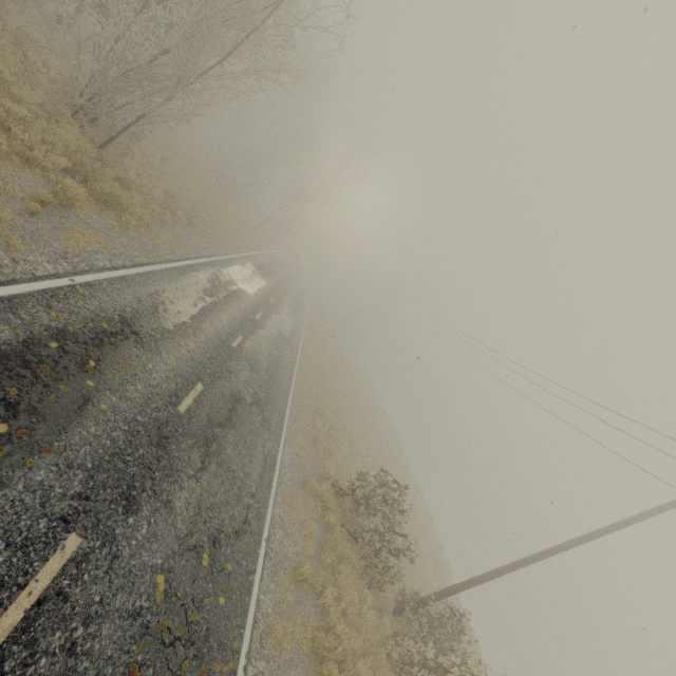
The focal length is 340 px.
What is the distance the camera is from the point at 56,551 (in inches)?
166

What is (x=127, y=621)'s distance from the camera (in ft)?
14.7

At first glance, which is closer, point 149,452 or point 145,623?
point 145,623

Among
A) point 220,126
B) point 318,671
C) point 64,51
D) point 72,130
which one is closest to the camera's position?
point 318,671

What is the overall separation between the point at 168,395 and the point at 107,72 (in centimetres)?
1121

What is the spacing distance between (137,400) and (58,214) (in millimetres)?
5504

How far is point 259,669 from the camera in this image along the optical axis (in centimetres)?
615

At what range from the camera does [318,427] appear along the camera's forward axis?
55.1ft

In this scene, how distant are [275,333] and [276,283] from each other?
1001 centimetres

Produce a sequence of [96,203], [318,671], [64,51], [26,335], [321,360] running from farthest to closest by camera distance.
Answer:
1. [321,360]
2. [64,51]
3. [96,203]
4. [318,671]
5. [26,335]

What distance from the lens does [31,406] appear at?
498 cm

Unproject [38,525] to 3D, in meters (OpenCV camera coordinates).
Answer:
(-3.73, 2.33, 4.21)

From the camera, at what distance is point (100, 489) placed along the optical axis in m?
5.16

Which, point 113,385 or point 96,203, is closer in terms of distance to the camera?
point 113,385

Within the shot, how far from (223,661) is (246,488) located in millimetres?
3446

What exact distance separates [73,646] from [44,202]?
356 inches

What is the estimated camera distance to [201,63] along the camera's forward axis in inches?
434

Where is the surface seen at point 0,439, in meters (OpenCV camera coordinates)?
(-4.38, 1.32, 4.39)

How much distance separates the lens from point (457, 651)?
1059cm

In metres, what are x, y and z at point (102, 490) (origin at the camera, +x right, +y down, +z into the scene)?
(-3.60, 2.34, 5.18)

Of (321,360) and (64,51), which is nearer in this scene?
(64,51)

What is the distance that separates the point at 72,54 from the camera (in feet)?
52.0
